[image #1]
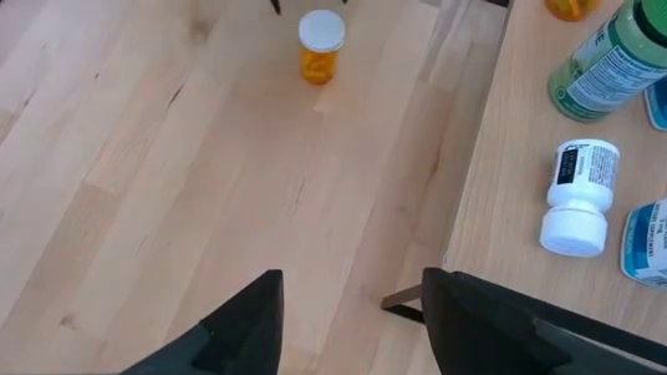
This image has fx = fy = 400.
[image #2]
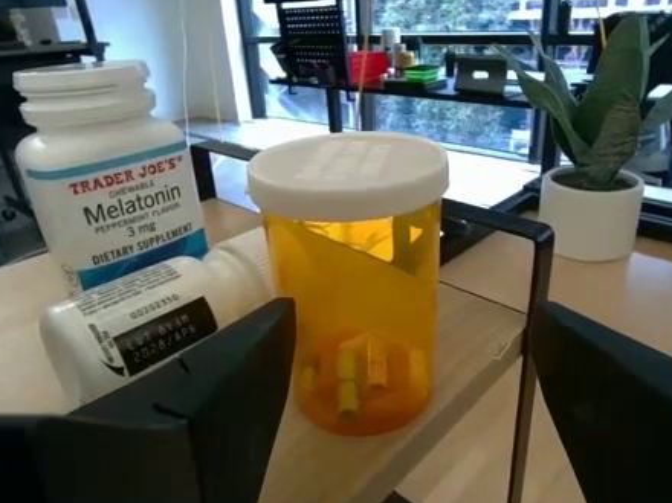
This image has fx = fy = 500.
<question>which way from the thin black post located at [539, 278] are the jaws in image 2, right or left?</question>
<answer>Left.</answer>
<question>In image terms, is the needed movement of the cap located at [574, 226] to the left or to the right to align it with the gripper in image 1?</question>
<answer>Left.</answer>
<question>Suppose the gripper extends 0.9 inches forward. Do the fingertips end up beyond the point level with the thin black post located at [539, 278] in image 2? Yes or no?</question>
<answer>No.</answer>
